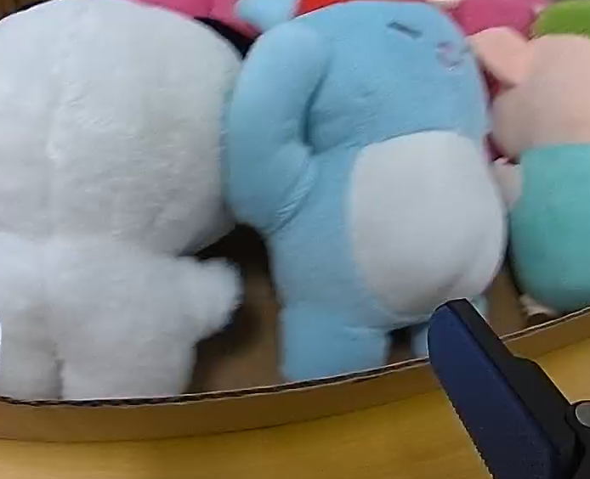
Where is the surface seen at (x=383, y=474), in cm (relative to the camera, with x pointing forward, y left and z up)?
(24.4, -4.7, -11.9)

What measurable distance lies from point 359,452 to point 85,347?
0.143 m

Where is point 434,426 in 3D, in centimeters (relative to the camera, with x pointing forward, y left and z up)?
(26.3, -7.6, -10.1)

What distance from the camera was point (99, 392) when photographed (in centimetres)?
19.0

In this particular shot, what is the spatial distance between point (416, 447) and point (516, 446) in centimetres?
18.7

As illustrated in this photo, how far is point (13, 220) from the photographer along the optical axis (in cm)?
17.6

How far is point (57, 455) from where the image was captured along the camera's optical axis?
215 mm

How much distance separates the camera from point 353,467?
244 mm

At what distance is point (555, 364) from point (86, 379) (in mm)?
269

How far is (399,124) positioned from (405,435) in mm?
159

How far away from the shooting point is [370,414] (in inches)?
10.30

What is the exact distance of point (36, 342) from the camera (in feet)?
0.588

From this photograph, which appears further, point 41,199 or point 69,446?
point 69,446

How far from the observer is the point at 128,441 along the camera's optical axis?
22.7 cm

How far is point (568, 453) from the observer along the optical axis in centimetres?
7.4
